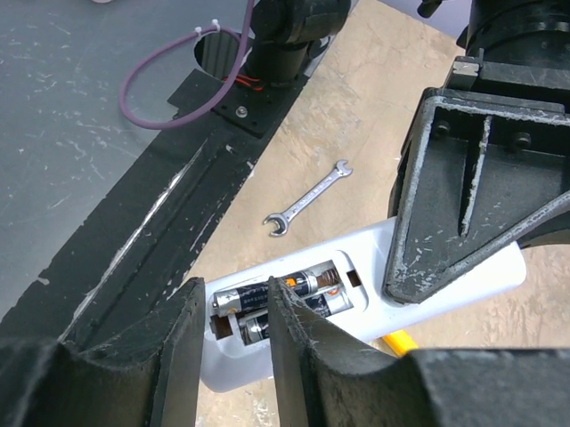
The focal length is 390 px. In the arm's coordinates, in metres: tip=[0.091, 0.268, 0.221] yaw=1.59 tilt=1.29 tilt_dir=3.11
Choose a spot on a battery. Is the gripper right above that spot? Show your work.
Battery: pixel (246, 298)
Spot straight below the gripper: (234, 290)
Offset right in the picture ≈ 0.005 m
Offset up in the picture ≈ -0.003 m
Picture right, in the arm's axes = (cos(yaw), sin(yaw)) = (cos(1.59), sin(1.59)) = (-0.019, 1.000)
Picture up, in the arm's axes = (-sin(yaw), cos(yaw)) = (-1.000, -0.019)
Move = offset right × picture right + offset up × picture up = 0.005 × (-0.019, 1.000) + (-0.003) × (-1.000, -0.019) = (0.003, 0.005) m
Target = tip + move = (0.091, 0.268) + (0.003, 0.005) = (0.094, 0.273) m
Distance to move = √(0.003² + 0.005²) = 0.006 m
Lined up (within 0.02 m)? 0.006 < 0.02, so yes
